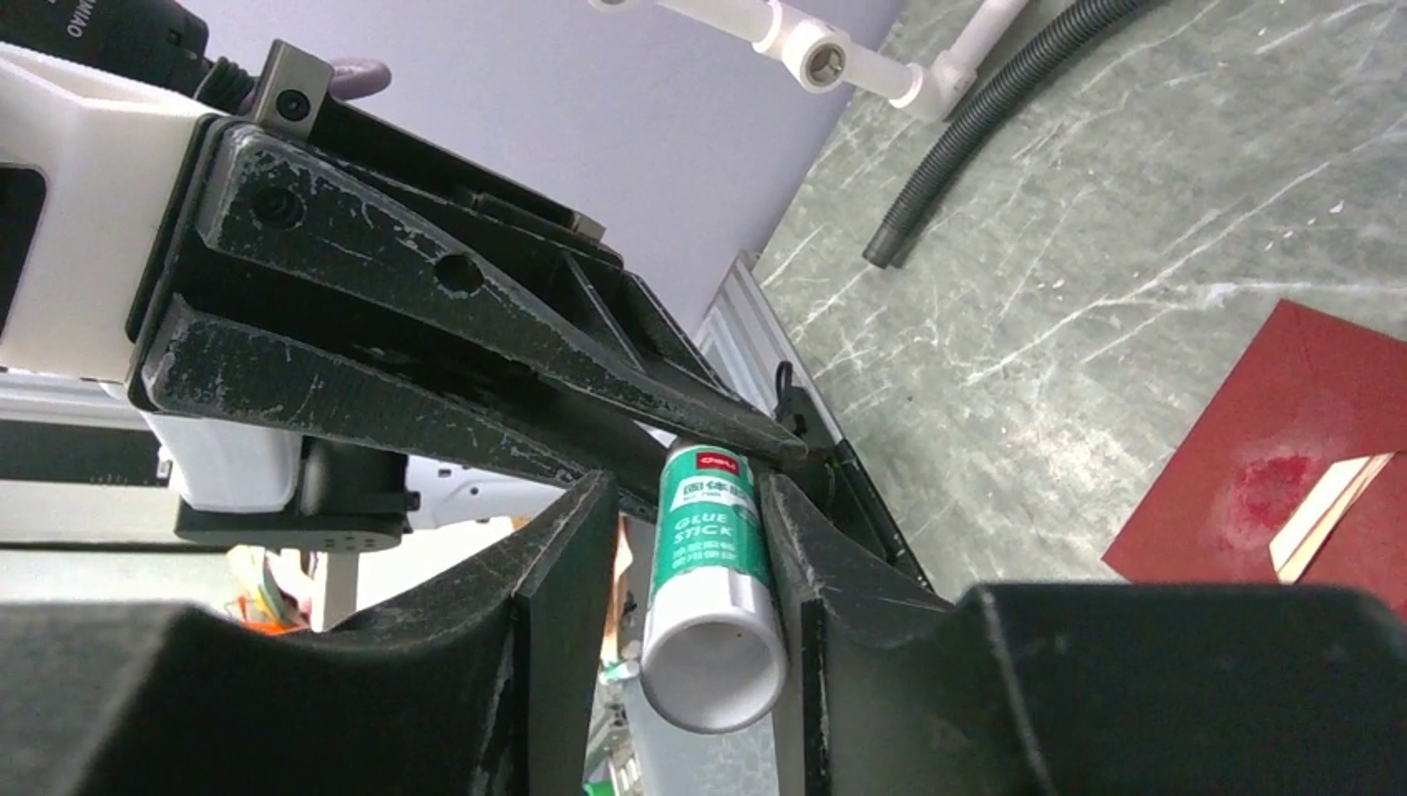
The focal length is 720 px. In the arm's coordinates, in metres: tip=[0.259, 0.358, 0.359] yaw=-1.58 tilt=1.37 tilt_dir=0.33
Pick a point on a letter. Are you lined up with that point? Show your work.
Letter: pixel (1328, 519)
Going straight down, the gripper lands at: (688, 485)
Gap right in the picture ≈ -0.009 m, after correcting for the viewing angle (in raw pixels, the point is right of the landing spot)
Gap up in the picture ≈ 0.019 m, after correcting for the viewing angle (in raw pixels, the point is below the landing spot)
Picture right, in the arm's axes = (cos(yaw), sin(yaw)) = (cos(-1.58), sin(-1.58)) = (-0.009, -1.000)
Picture up, in the arm's axes = (-sin(yaw), cos(yaw)) = (1.000, -0.009)
Move = gap right × picture right + gap up × picture up = -0.009 × (-0.009, -1.000) + 0.019 × (1.000, -0.009) = (0.019, 0.009) m
New position = tip + move = (0.259, 0.358) + (0.019, 0.009) = (0.278, 0.367) m
Length of the move = √(0.019² + 0.009²) = 0.021 m
Lined up (within 0.02 m)? 0.021 ≥ 0.02, so no
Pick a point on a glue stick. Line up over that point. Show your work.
Glue stick: pixel (709, 564)
Going straight down, the gripper lands at: (688, 485)
Gap right in the picture ≈ 0.027 m
Gap up in the picture ≈ -0.019 m
Picture right, in the arm's axes = (cos(yaw), sin(yaw)) = (cos(-1.58), sin(-1.58)) = (-0.009, -1.000)
Picture up, in the arm's axes = (-sin(yaw), cos(yaw)) = (1.000, -0.009)
Move = gap right × picture right + gap up × picture up = 0.027 × (-0.009, -1.000) + (-0.019) × (1.000, -0.009) = (-0.019, -0.027) m
New position = tip + move = (0.259, 0.358) + (-0.019, -0.027) = (0.240, 0.331) m
Length of the move = √((-0.019)² + (-0.027)²) = 0.033 m
Lined up before moving (within 0.02 m)? 0.033 ≥ 0.02, so no
